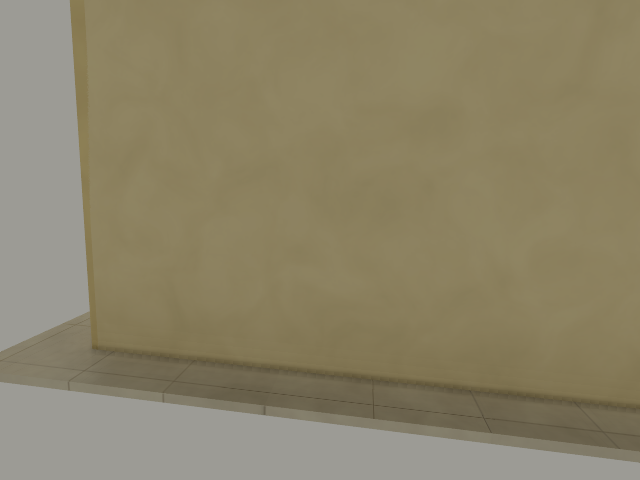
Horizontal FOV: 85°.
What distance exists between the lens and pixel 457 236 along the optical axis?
1694mm

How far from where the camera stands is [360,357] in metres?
1.85

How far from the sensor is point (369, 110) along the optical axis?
165.8 centimetres

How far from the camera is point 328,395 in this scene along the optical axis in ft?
5.60

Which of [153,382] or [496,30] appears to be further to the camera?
[153,382]

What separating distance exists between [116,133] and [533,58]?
2.05 m

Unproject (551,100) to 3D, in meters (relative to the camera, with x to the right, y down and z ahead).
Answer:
(1.031, -0.621, 1.553)

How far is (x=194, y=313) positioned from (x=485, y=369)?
1.57 metres

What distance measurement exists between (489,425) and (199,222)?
1691mm

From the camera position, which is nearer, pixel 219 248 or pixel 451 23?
pixel 451 23

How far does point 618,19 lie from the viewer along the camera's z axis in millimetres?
1475

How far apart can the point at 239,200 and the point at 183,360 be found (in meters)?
0.97

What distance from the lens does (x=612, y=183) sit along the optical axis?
157.3cm

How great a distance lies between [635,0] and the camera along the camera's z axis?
1.46 meters

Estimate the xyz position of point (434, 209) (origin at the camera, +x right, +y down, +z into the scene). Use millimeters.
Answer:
(555, -148, 1689)

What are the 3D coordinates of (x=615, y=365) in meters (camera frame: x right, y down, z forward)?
(1.434, 0.609, 1.692)

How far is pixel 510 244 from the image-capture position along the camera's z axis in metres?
1.67

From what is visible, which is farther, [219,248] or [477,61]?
[219,248]

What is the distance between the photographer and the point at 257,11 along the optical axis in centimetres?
165.4

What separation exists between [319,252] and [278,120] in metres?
0.69

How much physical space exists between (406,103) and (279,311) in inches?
48.07
